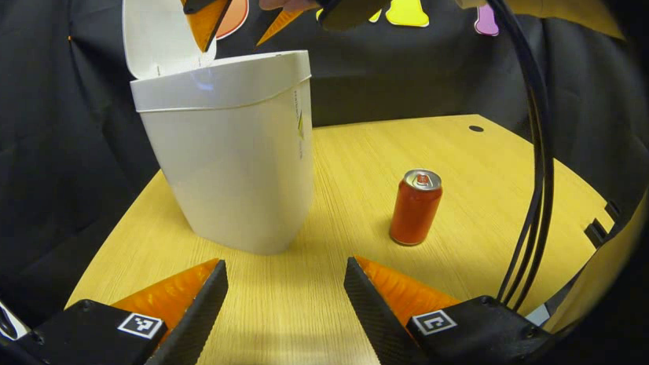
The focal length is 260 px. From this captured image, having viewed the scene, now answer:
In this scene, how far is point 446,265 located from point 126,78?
848mm

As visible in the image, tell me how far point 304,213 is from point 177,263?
22.4cm

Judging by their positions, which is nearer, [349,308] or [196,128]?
[196,128]

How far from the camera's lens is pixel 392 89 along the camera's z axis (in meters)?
0.665

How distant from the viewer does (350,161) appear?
57.0 cm

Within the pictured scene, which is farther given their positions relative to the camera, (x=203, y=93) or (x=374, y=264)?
(x=203, y=93)

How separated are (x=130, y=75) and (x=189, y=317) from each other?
71.1 centimetres

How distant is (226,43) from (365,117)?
45.7cm

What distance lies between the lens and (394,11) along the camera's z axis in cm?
50.7

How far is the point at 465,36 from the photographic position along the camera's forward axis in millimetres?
577

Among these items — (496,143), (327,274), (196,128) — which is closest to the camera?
(196,128)

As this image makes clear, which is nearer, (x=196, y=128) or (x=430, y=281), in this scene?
(x=196, y=128)

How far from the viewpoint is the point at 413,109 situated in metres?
0.728

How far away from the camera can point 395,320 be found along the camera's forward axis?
8.6cm

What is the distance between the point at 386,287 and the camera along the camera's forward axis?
0.376ft

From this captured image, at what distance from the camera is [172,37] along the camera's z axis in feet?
0.834

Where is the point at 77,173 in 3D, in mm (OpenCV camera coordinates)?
(-713, -5, 466)

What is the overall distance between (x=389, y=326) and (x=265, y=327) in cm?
22.6

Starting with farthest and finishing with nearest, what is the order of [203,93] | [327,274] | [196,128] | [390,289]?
[327,274]
[196,128]
[203,93]
[390,289]

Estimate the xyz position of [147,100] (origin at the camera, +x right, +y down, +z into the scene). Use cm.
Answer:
(-20.0, -10.4, 21.9)

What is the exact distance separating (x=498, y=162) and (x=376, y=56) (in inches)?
17.71

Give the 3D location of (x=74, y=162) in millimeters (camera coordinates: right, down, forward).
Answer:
(-715, -41, 451)

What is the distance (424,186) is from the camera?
1.005ft
